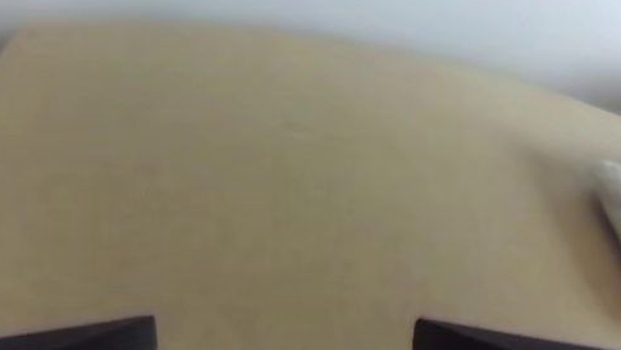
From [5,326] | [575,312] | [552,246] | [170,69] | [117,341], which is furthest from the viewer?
[170,69]

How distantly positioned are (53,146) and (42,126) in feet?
0.09

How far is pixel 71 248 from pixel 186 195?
0.261ft

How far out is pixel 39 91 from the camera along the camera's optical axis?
0.31m

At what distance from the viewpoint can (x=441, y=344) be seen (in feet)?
0.30

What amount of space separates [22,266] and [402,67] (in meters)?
0.37

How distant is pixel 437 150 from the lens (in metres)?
0.35

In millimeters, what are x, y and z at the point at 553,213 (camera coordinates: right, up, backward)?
(204, -28, -328)

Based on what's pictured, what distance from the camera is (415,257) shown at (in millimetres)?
272

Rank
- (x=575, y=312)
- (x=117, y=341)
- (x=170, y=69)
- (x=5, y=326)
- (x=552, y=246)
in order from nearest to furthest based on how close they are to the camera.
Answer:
1. (x=117, y=341)
2. (x=5, y=326)
3. (x=575, y=312)
4. (x=552, y=246)
5. (x=170, y=69)

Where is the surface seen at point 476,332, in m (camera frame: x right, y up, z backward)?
(0.035, -0.031, -0.082)

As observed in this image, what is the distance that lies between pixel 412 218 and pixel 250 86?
0.17m

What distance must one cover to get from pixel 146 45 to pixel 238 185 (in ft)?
0.61

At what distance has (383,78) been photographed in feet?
1.32

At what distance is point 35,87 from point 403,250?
318 millimetres

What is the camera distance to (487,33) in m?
0.54

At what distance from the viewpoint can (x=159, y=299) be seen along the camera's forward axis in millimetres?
220

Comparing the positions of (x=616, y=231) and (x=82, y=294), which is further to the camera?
(x=616, y=231)

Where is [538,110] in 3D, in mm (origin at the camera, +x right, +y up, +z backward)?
(247, 74, -432)

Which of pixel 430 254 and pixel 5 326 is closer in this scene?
pixel 5 326

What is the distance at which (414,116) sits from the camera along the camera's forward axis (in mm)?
371

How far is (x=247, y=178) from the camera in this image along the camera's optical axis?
28.9 cm
